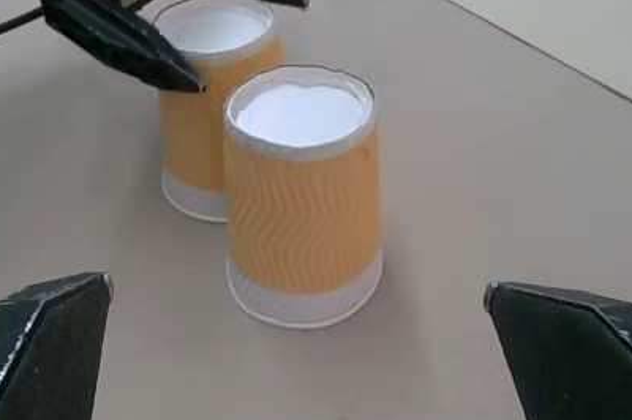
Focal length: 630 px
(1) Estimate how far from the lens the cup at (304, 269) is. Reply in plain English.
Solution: The depth of the cup at (304, 269) is 24.8 cm.
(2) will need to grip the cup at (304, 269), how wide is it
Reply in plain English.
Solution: For the cup at (304, 269), the width is 5.9 cm.
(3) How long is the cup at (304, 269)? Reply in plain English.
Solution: Taking its longest dimension, the cup at (304, 269) measures about 10.9 cm.
